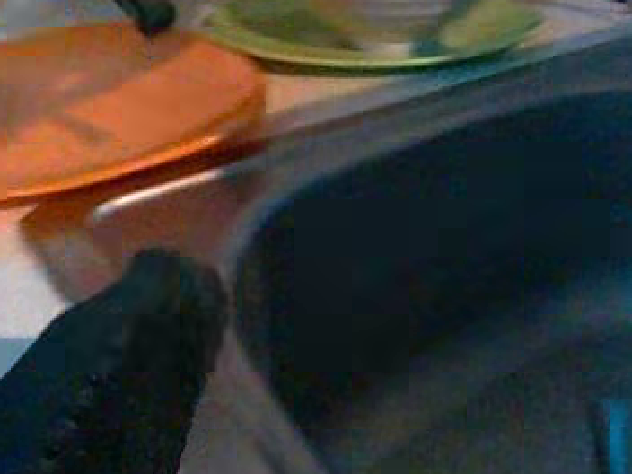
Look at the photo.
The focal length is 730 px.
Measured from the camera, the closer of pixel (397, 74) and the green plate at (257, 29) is pixel (397, 74).
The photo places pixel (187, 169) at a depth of 13 in.
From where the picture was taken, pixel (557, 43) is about 18 in away.
